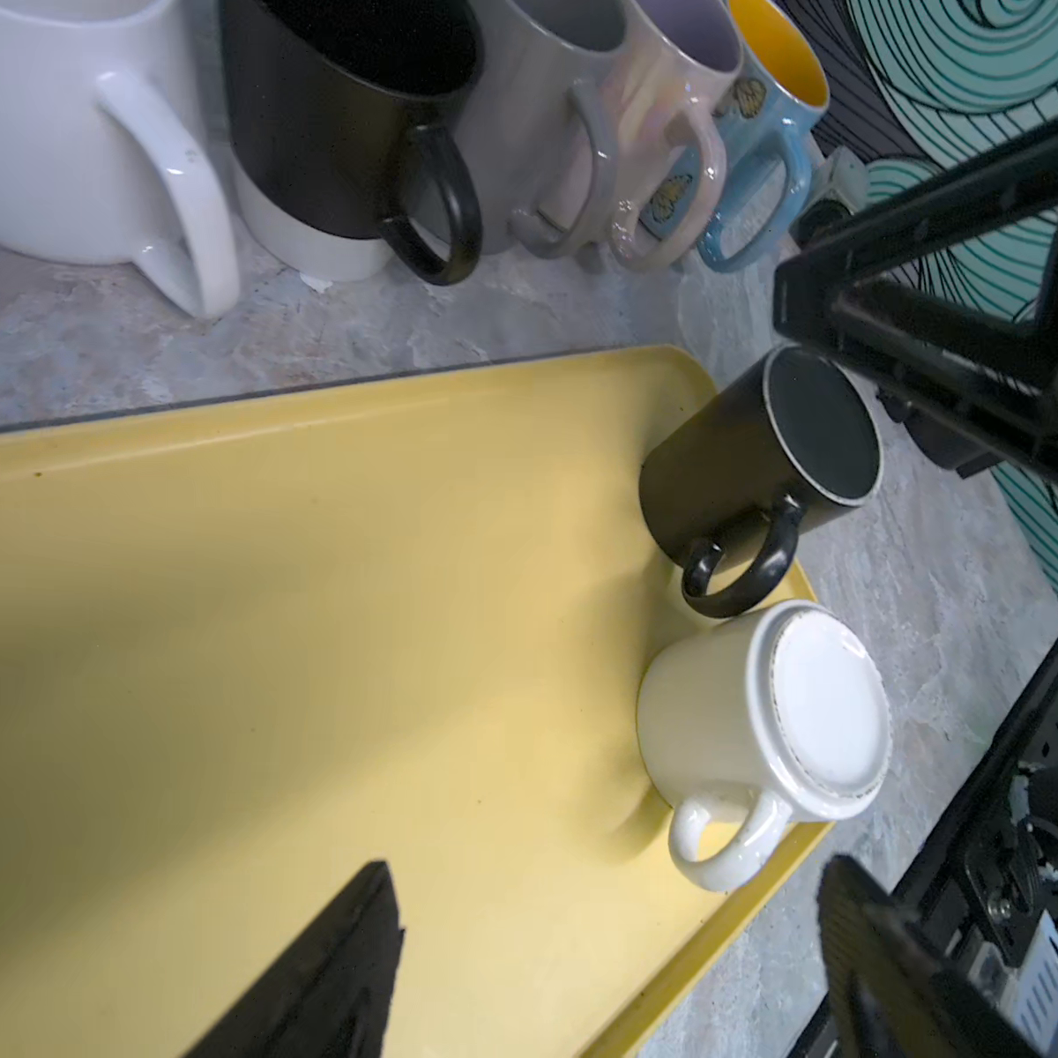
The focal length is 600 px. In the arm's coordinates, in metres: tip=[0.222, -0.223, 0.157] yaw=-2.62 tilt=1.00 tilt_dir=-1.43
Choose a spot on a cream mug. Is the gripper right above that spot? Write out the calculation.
Cream mug: pixel (762, 724)
Where the gripper would land: (390, 861)
Offset right in the picture ~ 0.112 m
Offset up in the picture ~ 0.043 m
Picture right, in the arm's axes = (cos(yaw), sin(yaw)) = (cos(-2.62), sin(-2.62)) = (-0.867, -0.498)
Picture up, in the arm's axes = (-sin(yaw), cos(yaw)) = (0.498, -0.867)
Move = offset right * picture right + offset up * picture up = 0.112 * (-0.867, -0.498) + 0.043 * (0.498, -0.867) = (-0.076, -0.093) m
New position = tip + move = (0.222, -0.223) + (-0.076, -0.093) = (0.146, -0.316) m
Distance to move = sqrt((-0.076)**2 + (-0.093)**2) = 0.120 m
Lined up (within 0.02 m)? 0.120 >= 0.02, so no
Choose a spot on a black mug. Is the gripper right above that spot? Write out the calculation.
Black mug: pixel (762, 468)
Where the gripper would land: (390, 861)
Offset right in the picture ~ 0.119 m
Offset up in the picture ~ 0.144 m
Picture right, in the arm's axes = (cos(yaw), sin(yaw)) = (cos(-2.62), sin(-2.62)) = (-0.867, -0.498)
Picture up, in the arm's axes = (-sin(yaw), cos(yaw)) = (0.498, -0.867)
Move = offset right * picture right + offset up * picture up = 0.119 * (-0.867, -0.498) + 0.144 * (0.498, -0.867) = (-0.031, -0.184) m
New position = tip + move = (0.222, -0.223) + (-0.031, -0.184) = (0.191, -0.407) m
Distance to move = sqrt((-0.031)**2 + (-0.184)**2) = 0.187 m
Lined up (within 0.02 m)? 0.187 >= 0.02, so no
